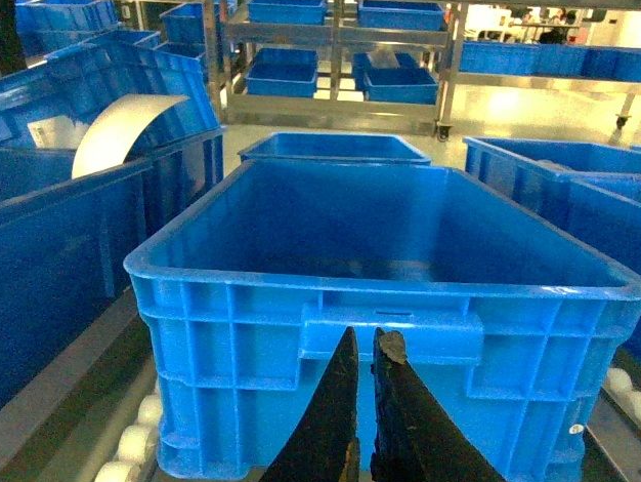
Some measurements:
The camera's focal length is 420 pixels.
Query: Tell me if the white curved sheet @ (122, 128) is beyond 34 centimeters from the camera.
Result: Yep.
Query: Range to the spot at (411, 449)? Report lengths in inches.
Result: 2.5 inches.
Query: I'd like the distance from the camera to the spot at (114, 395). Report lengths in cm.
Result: 39.3 centimeters.
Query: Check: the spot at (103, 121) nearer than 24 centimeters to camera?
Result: Nope.
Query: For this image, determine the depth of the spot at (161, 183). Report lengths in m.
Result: 0.680 meters.
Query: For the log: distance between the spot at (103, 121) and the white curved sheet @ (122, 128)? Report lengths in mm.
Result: 42 millimeters.
